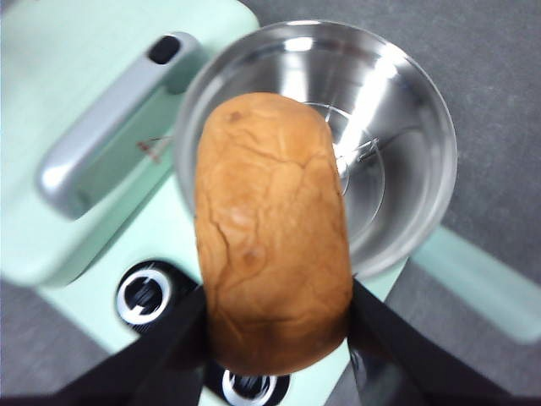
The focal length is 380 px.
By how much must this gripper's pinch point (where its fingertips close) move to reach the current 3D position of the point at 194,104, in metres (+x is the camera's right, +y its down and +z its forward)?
(-0.046, -0.083, 0.086)

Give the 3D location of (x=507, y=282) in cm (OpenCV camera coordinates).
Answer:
(12.7, 4.5, 21.2)

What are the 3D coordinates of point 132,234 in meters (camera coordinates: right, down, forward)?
(-0.105, 0.024, 0.276)

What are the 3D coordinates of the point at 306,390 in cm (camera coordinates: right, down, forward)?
(1.9, 12.5, 25.4)

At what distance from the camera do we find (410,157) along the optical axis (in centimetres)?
24.1

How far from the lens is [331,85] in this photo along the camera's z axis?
0.254m

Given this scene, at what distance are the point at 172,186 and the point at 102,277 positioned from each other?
0.262 ft

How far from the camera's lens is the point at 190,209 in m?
0.197

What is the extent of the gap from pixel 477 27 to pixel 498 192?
18.4 cm

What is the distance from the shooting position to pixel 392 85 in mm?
231

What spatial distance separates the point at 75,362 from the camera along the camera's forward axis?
0.303 metres

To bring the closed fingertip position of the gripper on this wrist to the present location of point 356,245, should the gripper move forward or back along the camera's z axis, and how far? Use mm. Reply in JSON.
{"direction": "forward", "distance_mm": 98}

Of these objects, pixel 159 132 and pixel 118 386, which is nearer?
pixel 118 386

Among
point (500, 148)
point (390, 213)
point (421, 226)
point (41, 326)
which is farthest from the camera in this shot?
point (500, 148)

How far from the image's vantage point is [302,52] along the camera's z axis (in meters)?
0.237

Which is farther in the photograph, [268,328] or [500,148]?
[500,148]

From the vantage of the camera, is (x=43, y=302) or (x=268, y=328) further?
(x=43, y=302)

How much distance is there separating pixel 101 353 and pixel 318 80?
0.267 meters

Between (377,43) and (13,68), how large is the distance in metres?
0.253

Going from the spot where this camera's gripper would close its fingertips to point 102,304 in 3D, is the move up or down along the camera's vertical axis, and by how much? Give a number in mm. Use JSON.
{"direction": "down", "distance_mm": 41}

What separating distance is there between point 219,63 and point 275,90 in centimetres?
4.4

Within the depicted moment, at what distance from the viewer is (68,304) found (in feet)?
0.860

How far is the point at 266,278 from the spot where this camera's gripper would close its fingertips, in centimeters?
3.3

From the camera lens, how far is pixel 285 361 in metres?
0.095

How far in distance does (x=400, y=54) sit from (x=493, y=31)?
10.44 inches

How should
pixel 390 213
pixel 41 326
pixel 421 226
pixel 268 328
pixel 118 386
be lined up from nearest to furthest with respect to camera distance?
pixel 118 386, pixel 268 328, pixel 421 226, pixel 390 213, pixel 41 326

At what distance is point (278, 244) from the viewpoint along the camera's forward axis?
94mm
